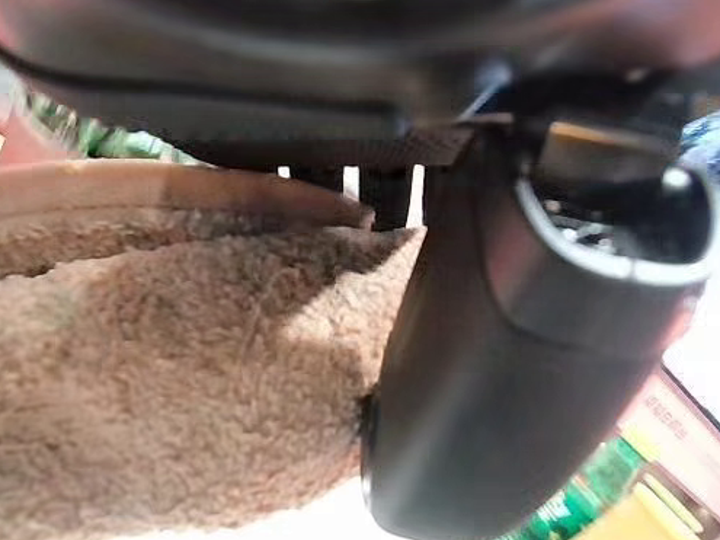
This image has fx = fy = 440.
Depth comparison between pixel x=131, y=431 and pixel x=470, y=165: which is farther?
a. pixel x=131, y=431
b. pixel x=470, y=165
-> a.
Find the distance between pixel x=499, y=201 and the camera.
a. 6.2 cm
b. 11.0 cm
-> a.
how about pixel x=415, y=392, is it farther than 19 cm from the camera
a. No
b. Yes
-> a.
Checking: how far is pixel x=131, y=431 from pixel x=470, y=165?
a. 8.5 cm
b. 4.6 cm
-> a.
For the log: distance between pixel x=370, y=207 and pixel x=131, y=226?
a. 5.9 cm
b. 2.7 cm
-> a.
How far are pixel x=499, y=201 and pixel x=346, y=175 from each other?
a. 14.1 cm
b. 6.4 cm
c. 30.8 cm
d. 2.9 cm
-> b.
